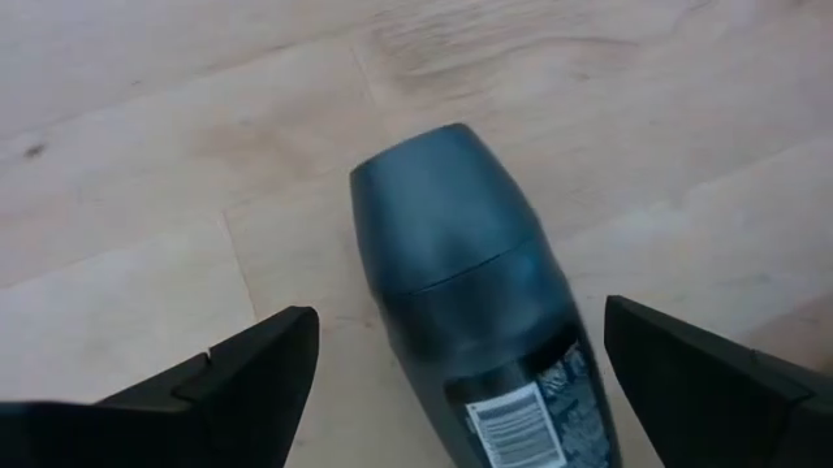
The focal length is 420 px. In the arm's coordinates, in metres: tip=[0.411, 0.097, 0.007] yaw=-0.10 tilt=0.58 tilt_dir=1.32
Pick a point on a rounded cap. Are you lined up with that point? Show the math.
Rounded cap: at (443, 208)
Spot straight below the gripper: (459, 312)
Offset right in the image ≈ -0.009 m
Offset up in the image ≈ 0.018 m
Image right, in the arm's axes = (cos(yaw), sin(yaw)) = (cos(-0.10), sin(-0.10)) = (0.995, -0.100)
Image up, in the arm's axes = (-sin(yaw), cos(yaw)) = (0.100, 0.995)
Move = offset right × image right + offset up × image up = -0.009 × (0.995, -0.100) + 0.018 × (0.100, 0.995) = (-0.007, 0.019) m
New position = tip + move = (0.411, 0.097) + (-0.007, 0.019) = (0.404, 0.116) m
Distance to move = √((-0.007)² + 0.019²) = 0.02025 m
Lined up (within 0.02 m)? 0.02025 ≥ 0.02, so no
